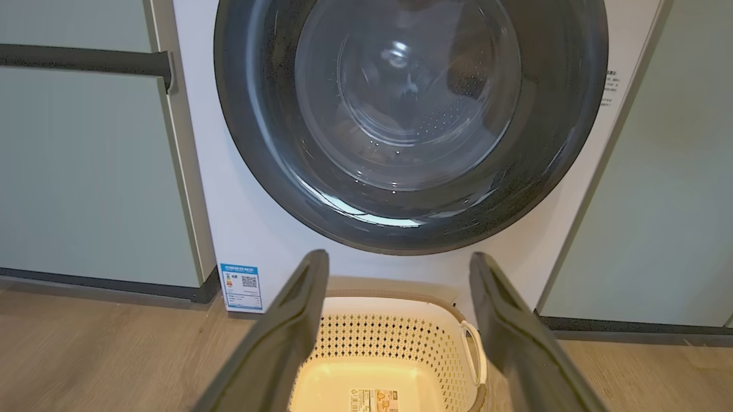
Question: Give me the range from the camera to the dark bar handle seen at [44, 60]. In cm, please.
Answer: I'd say 53.2 centimeters.

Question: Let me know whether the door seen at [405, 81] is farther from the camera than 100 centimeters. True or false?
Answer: False.

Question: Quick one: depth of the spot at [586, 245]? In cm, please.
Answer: It's 62.0 centimeters away.

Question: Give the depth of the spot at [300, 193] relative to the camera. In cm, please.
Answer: 56.5 centimeters.

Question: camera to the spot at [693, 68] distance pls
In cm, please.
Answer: Maybe 46.2 centimeters.

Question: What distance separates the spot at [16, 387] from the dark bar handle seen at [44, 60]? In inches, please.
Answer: I'd say 20.8 inches.

